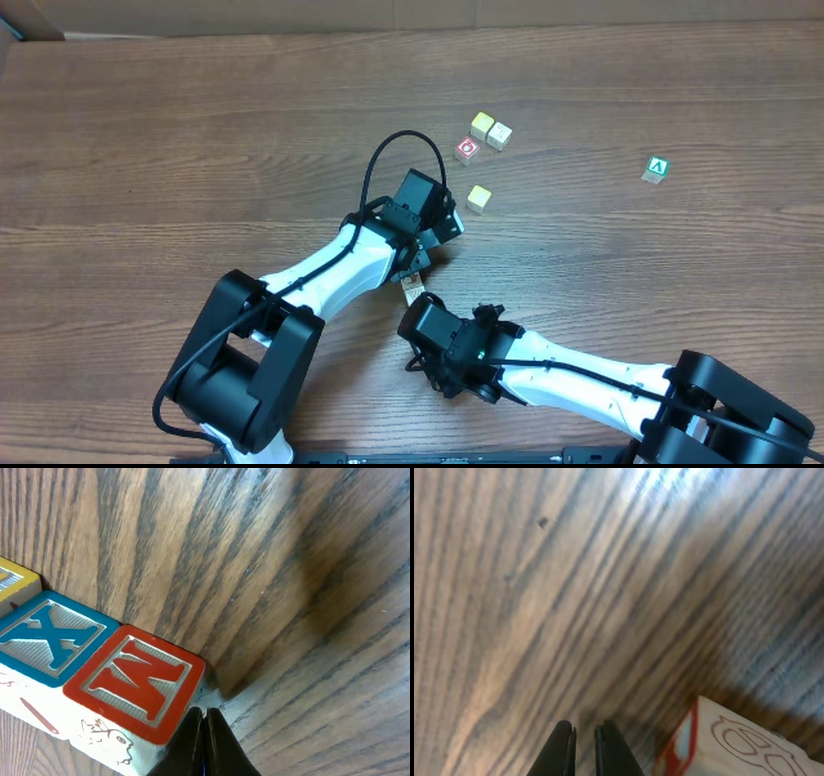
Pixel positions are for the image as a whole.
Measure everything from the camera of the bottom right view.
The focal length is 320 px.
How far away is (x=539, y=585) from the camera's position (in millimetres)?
98

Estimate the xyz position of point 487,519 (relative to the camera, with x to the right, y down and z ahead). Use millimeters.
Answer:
(-42, -33, 98)

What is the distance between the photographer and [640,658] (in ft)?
0.315

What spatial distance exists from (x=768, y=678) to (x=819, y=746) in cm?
2.2

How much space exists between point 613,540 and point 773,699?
0.061 m

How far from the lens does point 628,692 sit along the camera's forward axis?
9.9cm

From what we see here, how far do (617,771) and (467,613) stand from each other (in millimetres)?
77

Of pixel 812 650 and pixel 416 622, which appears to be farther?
pixel 416 622

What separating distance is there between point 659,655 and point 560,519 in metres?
0.049

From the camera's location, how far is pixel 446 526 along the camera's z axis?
0.102 metres

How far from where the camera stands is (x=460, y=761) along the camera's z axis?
12.7 centimetres

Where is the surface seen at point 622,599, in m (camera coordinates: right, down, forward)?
(0.001, -0.007, 0.093)

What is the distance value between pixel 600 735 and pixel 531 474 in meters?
0.078

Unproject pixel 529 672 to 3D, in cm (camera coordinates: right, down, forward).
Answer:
(-3.1, 1.7, 10.7)

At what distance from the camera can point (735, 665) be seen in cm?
8.9

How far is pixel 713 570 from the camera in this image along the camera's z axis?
0.085 meters

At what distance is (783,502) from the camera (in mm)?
78

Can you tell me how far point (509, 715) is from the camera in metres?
0.114

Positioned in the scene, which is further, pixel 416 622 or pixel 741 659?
pixel 416 622

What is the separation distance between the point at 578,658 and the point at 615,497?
0.161ft

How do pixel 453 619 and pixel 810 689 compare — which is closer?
pixel 810 689
